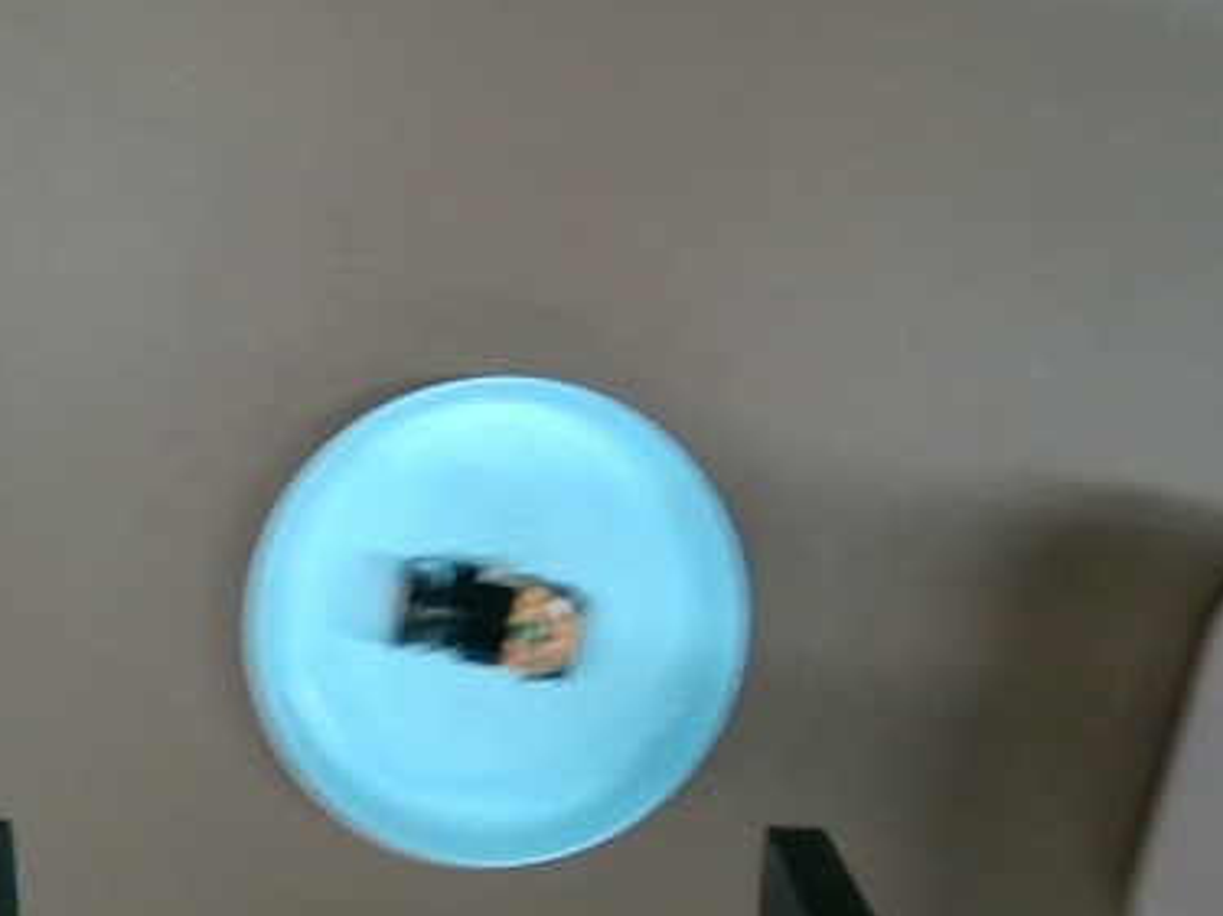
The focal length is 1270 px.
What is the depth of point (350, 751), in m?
0.485
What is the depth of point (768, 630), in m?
0.505
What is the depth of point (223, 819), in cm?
48.8
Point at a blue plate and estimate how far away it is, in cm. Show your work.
Pixel: (461, 764)
Edge pixels: (246, 622), (748, 622)
Size in pixels = 748 - 246 = 502 px
Physical size ≈ 19.1 cm
Depth = focal length · physical size / size in pixels = 1270 · 19.1 / 502 = 48.3 cm
